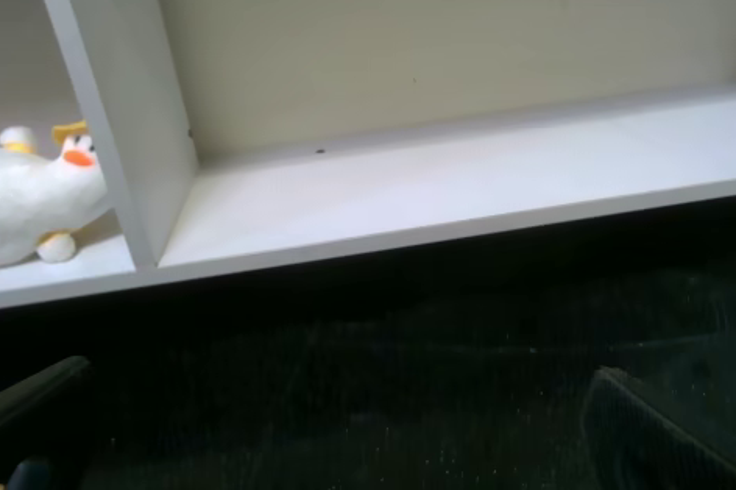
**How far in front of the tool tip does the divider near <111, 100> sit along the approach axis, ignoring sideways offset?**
About 19.1 centimeters.

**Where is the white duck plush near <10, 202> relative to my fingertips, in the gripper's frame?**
19.8 centimeters to the left, then 6.1 centimeters down, then 18.8 centimeters forward.

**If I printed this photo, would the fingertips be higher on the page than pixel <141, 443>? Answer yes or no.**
Yes.

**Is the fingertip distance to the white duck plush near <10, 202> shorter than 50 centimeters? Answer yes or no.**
Yes.

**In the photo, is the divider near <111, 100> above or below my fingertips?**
Above.

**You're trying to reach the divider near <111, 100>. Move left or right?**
Left.

